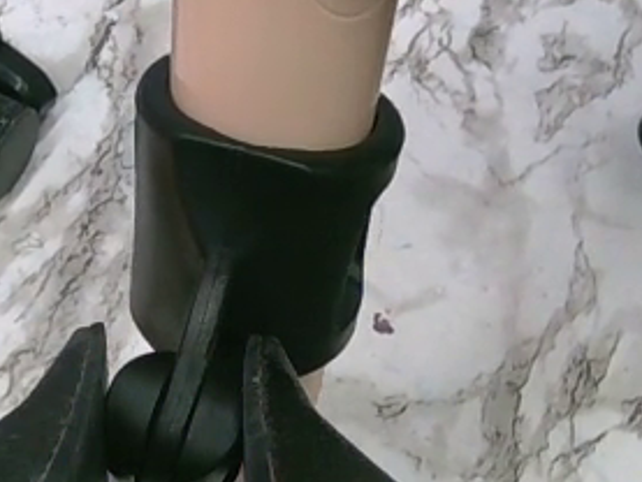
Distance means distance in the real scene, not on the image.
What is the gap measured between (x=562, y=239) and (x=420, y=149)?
7.0cm

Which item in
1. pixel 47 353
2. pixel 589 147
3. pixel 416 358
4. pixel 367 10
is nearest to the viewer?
pixel 367 10

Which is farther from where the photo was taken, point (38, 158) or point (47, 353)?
point (38, 158)

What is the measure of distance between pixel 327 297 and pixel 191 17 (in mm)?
51

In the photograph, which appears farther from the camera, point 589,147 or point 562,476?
point 589,147

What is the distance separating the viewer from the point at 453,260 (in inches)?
14.88

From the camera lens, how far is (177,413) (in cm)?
12.0

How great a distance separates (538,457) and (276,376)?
24.6 cm

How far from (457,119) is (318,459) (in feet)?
1.10

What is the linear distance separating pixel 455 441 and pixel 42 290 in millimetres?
164

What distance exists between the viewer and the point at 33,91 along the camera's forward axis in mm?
356

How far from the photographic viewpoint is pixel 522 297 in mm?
375

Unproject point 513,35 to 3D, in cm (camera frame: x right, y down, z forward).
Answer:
(9.1, -9.8, 44.5)

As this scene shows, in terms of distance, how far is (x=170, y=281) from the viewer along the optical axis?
14.6 centimetres

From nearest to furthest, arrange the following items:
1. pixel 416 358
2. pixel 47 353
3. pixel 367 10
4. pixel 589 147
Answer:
pixel 367 10
pixel 47 353
pixel 416 358
pixel 589 147

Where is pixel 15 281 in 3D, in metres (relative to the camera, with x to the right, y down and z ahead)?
(-0.117, 0.016, 0.337)

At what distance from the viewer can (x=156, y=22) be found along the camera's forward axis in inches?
16.18

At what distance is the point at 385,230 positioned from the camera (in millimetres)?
379

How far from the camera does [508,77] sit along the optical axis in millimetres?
432

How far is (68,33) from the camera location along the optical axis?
0.40m

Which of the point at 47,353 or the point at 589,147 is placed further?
the point at 589,147

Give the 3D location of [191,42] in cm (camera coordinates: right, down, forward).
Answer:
(-1.9, -2.8, 12.8)

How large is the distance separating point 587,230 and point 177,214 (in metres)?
0.29
